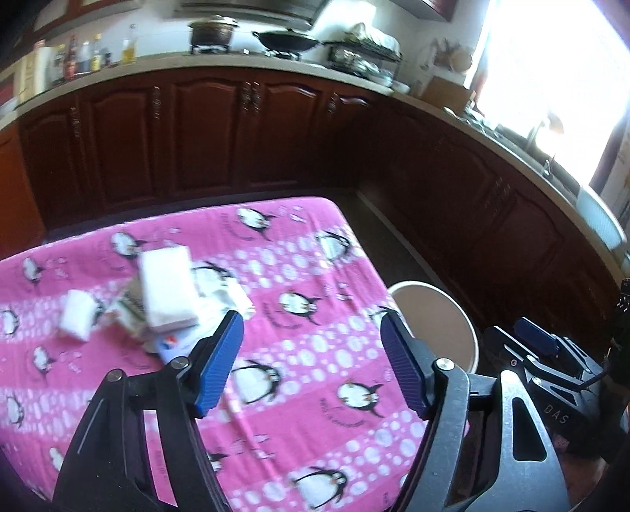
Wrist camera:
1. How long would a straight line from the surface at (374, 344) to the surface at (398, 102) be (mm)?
1361 millimetres.
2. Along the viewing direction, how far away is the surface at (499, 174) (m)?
0.754 metres.
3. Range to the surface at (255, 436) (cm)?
19.0 centimetres.
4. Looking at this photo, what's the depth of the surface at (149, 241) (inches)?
11.0 inches.
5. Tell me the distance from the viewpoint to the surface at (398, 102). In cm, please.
111.9 centimetres.
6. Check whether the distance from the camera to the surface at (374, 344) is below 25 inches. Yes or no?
Yes.
